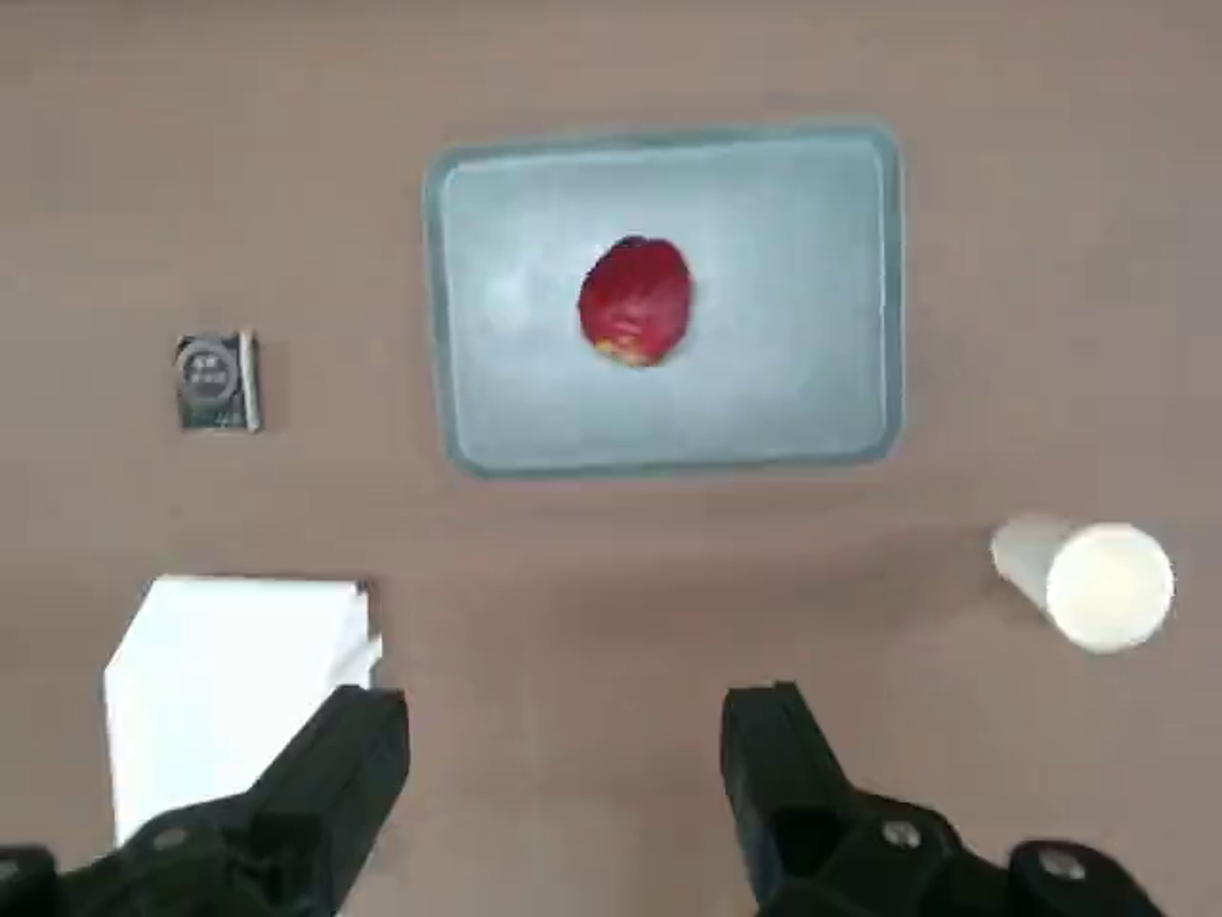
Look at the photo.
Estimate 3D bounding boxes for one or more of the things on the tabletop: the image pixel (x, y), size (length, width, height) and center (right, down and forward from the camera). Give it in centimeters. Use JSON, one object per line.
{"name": "white cup", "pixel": [1106, 587], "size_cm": [7.9, 7.4, 10.6], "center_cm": [31.9, 7.7, 51.1]}

